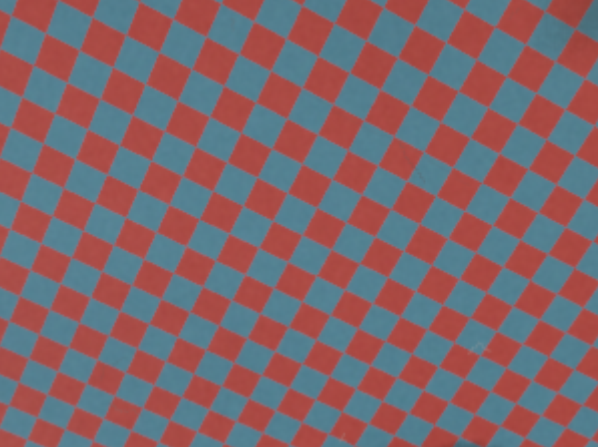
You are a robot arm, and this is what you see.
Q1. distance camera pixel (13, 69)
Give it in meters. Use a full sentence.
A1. Along the camera's viewing axis, pixel (13, 69) is 0.224 m out.

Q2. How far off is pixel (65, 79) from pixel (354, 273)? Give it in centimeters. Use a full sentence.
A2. The 3D distance between pixel (354, 273) and pixel (65, 79) comes to 9.2 cm.

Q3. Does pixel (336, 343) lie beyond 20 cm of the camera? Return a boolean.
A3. true

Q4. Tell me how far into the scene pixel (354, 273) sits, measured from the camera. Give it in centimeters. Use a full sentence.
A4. Pixel (354, 273) appears at a camera distance of 23.7 cm.

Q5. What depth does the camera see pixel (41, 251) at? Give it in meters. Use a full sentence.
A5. The distance between the lens and pixel (41, 251) is 0.240 m.

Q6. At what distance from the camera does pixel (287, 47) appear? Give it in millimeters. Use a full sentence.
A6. The distance from the camera to pixel (287, 47) is 218 mm.

